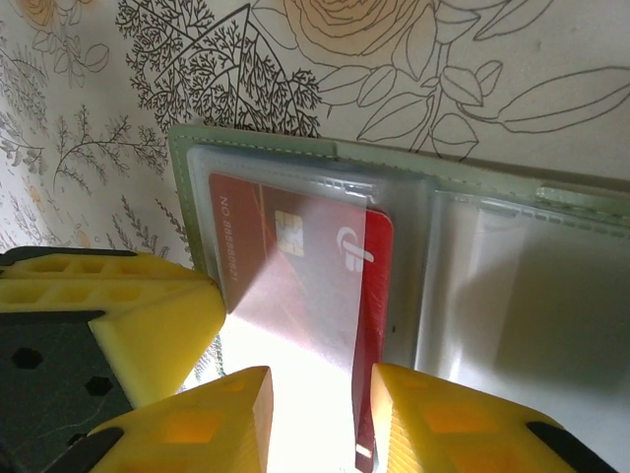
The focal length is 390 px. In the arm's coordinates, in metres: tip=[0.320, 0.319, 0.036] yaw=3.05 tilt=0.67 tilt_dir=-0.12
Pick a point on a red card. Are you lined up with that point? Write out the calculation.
Red card: pixel (376, 296)
Where the gripper would land if lowered vertically: (343, 362)
Gap right in the image ≈ 0.009 m
Gap up in the image ≈ 0.024 m
Image right, in the arm's axes = (cos(yaw), sin(yaw)) = (cos(3.05), sin(3.05)) = (-0.996, 0.091)
Image up, in the arm's axes = (-sin(yaw), cos(yaw)) = (-0.091, -0.996)
Move = gap right · image right + gap up · image up = 0.009 · (-0.996, 0.091) + 0.024 · (-0.091, -0.996) = (-0.011, -0.023) m
New position = tip + move = (0.320, 0.319) + (-0.011, -0.023) = (0.309, 0.296) m
Distance to move = √((-0.011)² + (-0.023)²) = 0.025 m
Lined up (within 0.02 m)? 0.025 ≥ 0.02, so no
